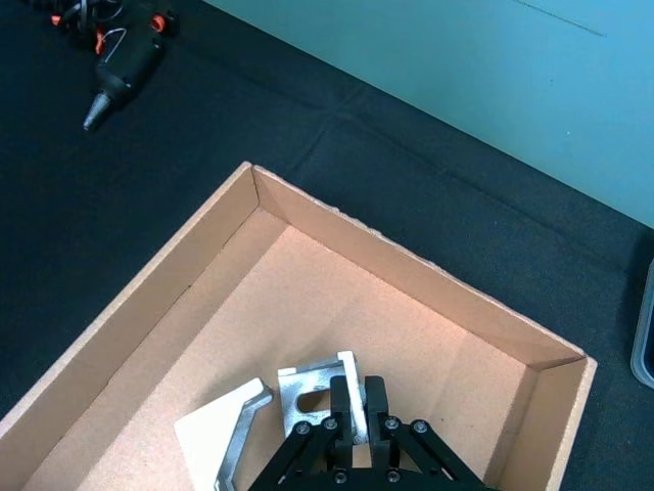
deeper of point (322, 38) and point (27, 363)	Point (322, 38)
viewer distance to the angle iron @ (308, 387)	181 millimeters
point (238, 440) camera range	174 millimeters
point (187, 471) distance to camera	187 millimeters
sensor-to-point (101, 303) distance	223 millimeters
